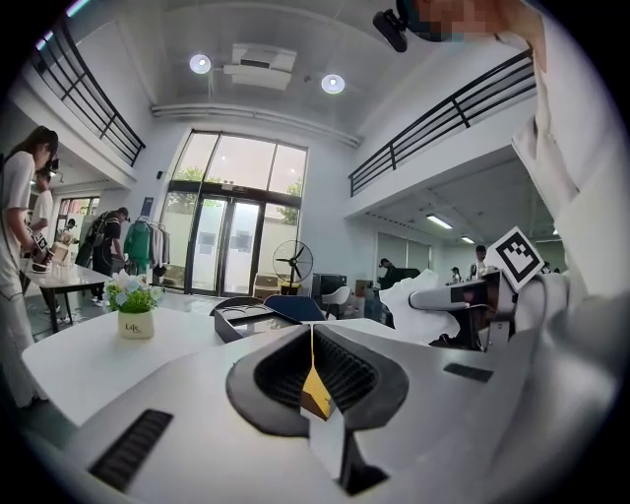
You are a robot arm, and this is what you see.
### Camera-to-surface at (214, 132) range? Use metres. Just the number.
3.10

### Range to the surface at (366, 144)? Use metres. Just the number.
3.46

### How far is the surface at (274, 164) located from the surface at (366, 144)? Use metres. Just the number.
2.62

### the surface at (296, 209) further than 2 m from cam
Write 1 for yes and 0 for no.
1

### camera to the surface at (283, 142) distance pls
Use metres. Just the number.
3.75

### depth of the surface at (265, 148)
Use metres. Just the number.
3.61

